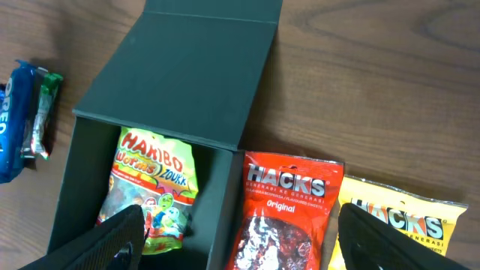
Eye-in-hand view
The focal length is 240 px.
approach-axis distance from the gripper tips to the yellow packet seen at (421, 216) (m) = 0.124
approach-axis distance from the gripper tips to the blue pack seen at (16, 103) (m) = 0.271
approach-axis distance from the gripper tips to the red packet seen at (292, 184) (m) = 0.158
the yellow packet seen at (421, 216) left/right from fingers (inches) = 7.5 right
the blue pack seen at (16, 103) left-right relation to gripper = left
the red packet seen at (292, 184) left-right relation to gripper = right
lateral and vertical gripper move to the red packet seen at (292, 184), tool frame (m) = 0.062 right, then 0.096 down
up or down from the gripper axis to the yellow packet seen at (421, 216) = down
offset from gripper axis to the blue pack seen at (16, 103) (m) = 0.332 left, then 0.037 down
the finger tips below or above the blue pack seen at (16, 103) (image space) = below
